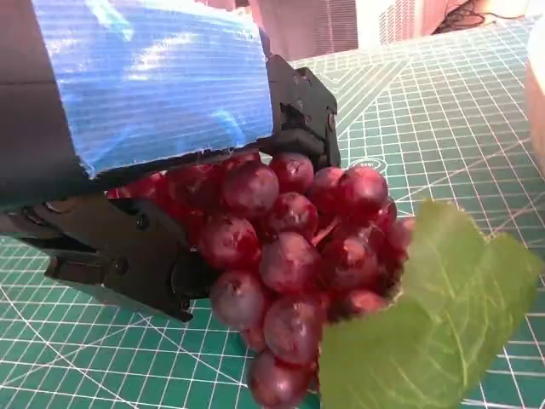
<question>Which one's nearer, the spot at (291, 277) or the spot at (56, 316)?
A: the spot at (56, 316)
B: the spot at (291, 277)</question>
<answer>B</answer>
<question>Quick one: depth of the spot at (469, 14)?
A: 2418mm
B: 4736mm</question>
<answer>A</answer>
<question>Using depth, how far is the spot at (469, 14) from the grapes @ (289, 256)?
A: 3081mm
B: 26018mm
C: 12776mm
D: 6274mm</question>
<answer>A</answer>
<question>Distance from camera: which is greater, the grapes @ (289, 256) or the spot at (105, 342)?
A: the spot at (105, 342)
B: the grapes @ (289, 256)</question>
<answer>A</answer>
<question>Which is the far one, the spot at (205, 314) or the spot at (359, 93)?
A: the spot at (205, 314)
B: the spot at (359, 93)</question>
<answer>B</answer>
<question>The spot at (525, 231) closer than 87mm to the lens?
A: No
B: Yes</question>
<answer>A</answer>
